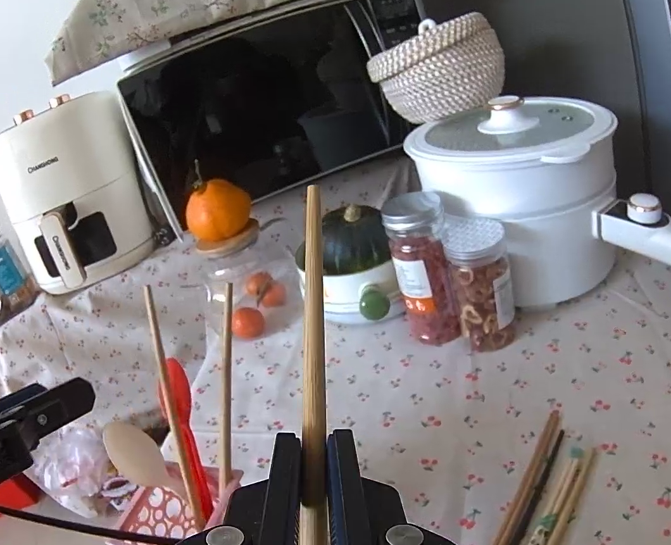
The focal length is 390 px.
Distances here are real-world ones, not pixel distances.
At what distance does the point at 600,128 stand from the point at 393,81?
25.4 centimetres

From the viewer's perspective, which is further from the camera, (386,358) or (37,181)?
(37,181)

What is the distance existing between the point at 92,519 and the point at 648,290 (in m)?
1.014

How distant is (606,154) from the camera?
0.400 m

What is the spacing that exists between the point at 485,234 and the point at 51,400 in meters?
0.360

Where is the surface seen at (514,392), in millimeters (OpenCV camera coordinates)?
(164, 105, 393)

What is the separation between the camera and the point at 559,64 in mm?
637

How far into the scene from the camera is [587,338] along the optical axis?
417mm

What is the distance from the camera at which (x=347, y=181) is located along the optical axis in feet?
2.479

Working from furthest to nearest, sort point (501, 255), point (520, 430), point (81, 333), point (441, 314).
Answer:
point (81, 333) > point (441, 314) > point (501, 255) > point (520, 430)

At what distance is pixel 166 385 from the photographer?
0.917ft

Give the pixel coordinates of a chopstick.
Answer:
(314,335)

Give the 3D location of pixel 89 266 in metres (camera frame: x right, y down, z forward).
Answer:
(-0.389, -0.016, 0.673)

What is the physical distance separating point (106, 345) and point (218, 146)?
0.371m

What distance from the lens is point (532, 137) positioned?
422mm

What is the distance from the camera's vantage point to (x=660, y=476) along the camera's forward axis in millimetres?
266

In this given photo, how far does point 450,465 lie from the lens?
0.348m

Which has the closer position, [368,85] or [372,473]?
[372,473]
